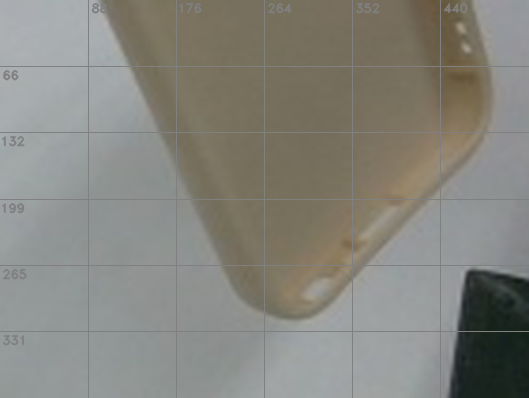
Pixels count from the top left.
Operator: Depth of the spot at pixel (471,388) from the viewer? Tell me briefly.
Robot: 9.4 centimetres, roughly.
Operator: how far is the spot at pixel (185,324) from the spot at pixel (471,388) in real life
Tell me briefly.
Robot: Best guess: 18.8 centimetres.
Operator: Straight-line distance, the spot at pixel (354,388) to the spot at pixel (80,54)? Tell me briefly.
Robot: roughly 26.2 centimetres
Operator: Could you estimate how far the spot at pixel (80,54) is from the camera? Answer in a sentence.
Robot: The spot at pixel (80,54) sits about 43.6 centimetres away.
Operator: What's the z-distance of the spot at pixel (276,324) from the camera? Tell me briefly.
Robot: Roughly 27.2 centimetres.
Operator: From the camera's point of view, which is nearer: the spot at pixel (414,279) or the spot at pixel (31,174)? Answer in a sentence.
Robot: The spot at pixel (414,279) sits closer.
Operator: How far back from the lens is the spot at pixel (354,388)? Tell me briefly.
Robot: Looks like 24.9 centimetres.
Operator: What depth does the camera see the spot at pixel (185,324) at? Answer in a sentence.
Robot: The depth is 27.4 centimetres.
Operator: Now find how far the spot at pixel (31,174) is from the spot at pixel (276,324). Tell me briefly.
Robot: approx 14.2 centimetres
